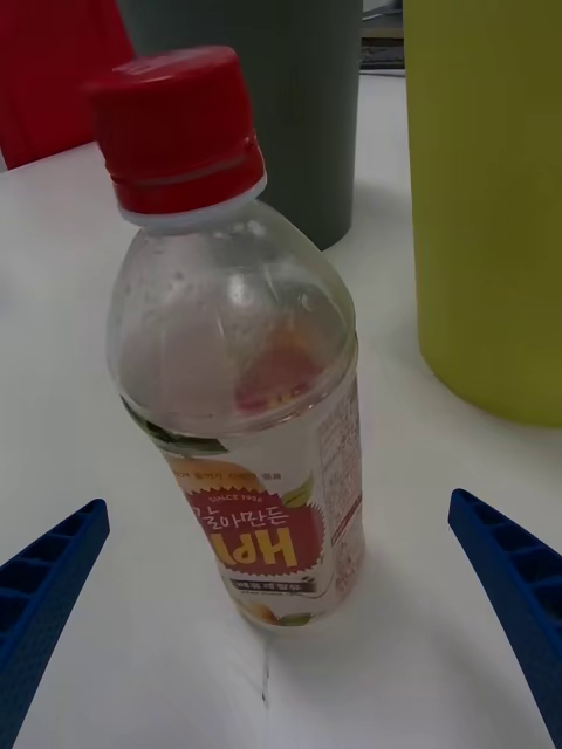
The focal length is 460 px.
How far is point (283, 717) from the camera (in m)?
0.176
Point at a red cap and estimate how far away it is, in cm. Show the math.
Position in the image: (180, 131)
Endpoints: (101, 148), (251, 115)
Size in pixels = √((251 - 101)² + (148 - 115)²) = 154 px
Actual size ≈ 2.9 cm
Distance = focal length × actual size / size in pixels = 460 × 2.9 / 154 = 8.7 cm
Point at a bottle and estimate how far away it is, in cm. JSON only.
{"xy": [242, 355], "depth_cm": 10.0}
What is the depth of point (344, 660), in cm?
18.8
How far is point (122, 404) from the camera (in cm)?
32.4
